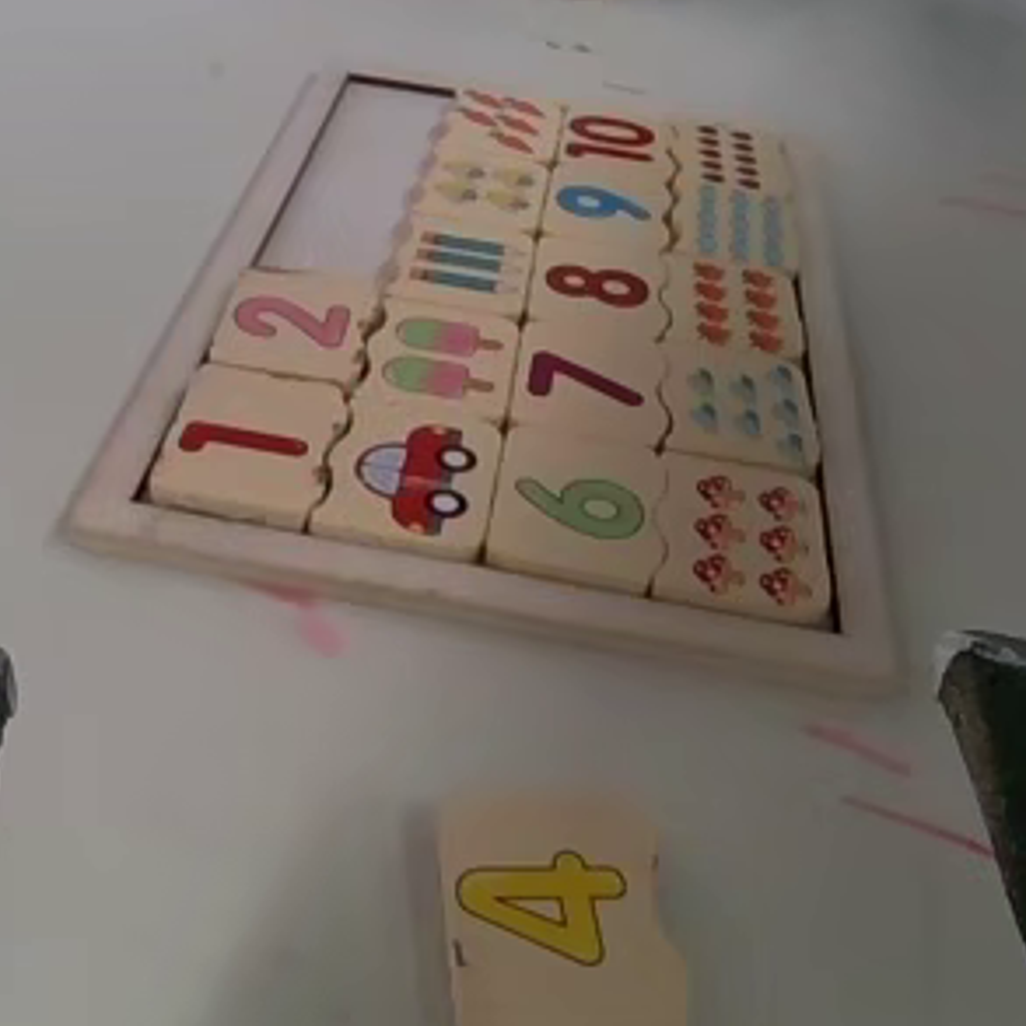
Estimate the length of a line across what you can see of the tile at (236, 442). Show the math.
True span: about 2.7 cm
Opposite edges: (172, 430), (323, 460)
Span in the image = sqrt((323 - 172)^2 + (460 - 430)^2) = 154 px
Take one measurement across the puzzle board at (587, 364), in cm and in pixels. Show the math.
True span: about 13.4 cm
Opposite edges: (190, 290), (854, 415)
Span in the image = sqrt((854 - 190)^2 + (415 - 290)^2) = 676 px
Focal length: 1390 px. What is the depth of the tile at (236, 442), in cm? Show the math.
Depth = focal length * true span / span in the image = 1390 * 2.7 / 154 = 24.4 cm
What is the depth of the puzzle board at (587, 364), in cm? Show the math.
Depth = focal length * true span / span in the image = 1390 * 13.4 / 676 = 27.6 cm
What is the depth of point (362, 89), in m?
0.367
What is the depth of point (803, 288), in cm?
30.2
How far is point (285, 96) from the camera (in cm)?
35.9
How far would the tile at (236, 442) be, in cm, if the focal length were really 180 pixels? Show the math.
Depth = focal length * true span / span in the image = 180 * 2.7 / 154 = 3.2 cm
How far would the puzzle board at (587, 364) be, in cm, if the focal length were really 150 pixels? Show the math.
Depth = focal length * true span / span in the image = 150 * 13.4 / 676 = 3.0 cm
